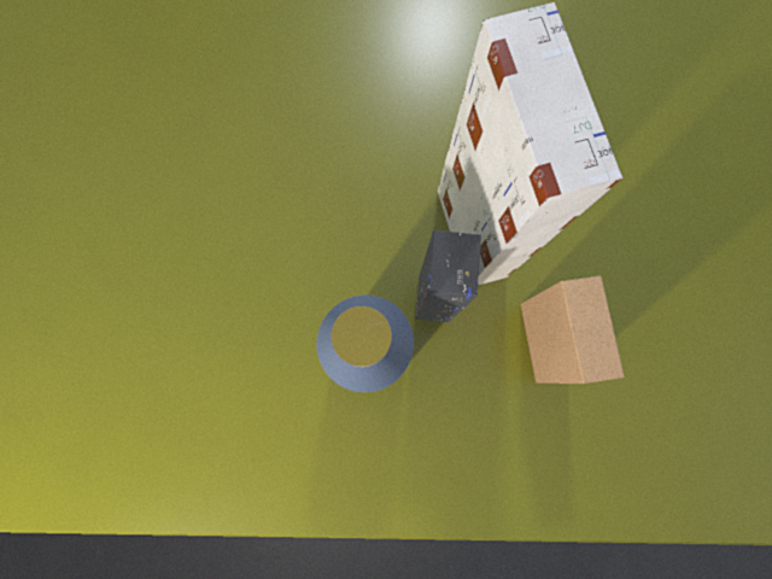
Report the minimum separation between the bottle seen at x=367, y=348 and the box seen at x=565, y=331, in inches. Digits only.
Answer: 3.8
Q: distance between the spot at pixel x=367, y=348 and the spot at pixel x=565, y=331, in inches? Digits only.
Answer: 5.5
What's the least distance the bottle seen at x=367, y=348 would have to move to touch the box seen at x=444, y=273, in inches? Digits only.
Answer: 0.6
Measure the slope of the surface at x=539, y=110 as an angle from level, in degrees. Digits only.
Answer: 0
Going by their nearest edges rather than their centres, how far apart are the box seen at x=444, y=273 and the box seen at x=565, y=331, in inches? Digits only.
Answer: 2.2
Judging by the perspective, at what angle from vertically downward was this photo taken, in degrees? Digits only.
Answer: 10
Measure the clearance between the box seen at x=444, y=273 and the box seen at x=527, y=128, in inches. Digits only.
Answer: 0.4
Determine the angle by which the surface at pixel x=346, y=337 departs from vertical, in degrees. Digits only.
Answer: 90
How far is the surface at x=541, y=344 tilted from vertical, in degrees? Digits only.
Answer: 0
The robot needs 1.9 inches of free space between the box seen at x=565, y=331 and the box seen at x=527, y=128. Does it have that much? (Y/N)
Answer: N
